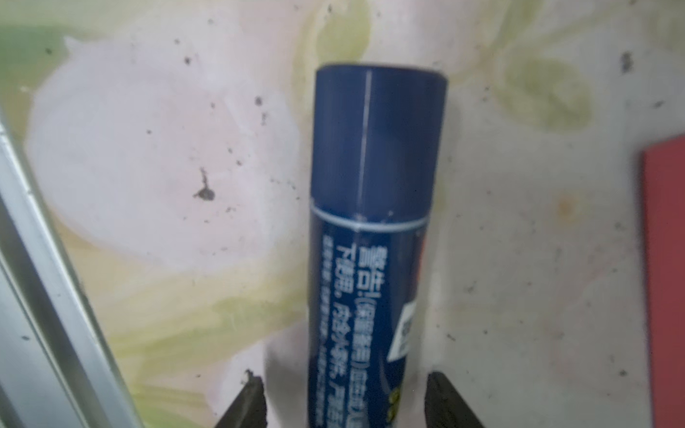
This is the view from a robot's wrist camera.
**Question:** What depth does the camera see the glue stick seen at x=372, y=251 at?
**Answer:** 63 mm.

**Question:** What depth does the camera see the point at x=577, y=211 at?
**Answer:** 82 mm.

**Question:** What depth does the camera see the point at x=637, y=35 at?
**Answer:** 69 mm.

